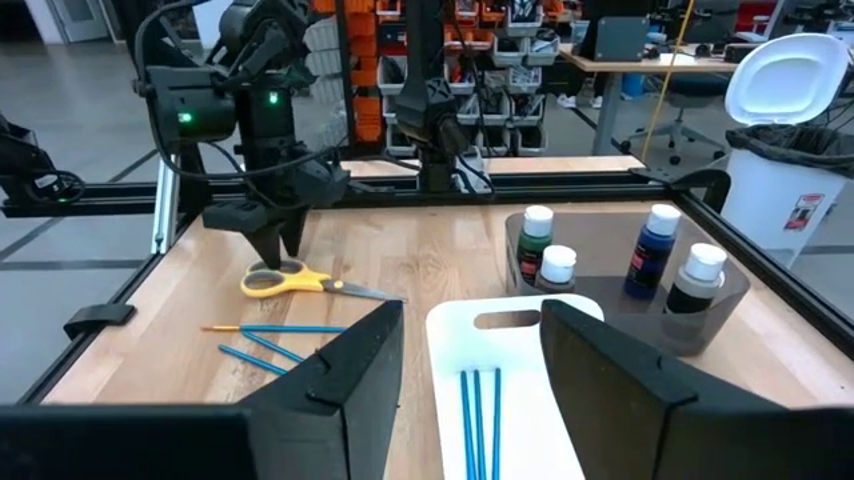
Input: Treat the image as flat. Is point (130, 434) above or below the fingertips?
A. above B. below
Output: B
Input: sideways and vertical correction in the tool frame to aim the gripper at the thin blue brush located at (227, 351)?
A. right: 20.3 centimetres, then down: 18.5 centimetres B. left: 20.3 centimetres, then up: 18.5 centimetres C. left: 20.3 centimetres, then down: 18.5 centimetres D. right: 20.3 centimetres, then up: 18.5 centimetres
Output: C
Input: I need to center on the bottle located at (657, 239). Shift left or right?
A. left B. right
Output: B
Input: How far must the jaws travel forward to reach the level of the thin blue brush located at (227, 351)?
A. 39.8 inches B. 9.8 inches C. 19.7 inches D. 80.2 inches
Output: B
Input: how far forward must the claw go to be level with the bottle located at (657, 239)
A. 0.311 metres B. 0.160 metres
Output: A
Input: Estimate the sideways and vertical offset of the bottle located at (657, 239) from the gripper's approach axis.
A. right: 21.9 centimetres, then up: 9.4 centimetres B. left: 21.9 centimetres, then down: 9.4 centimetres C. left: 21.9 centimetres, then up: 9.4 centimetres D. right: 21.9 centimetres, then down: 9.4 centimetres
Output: D
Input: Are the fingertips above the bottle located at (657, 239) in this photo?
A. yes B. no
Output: B
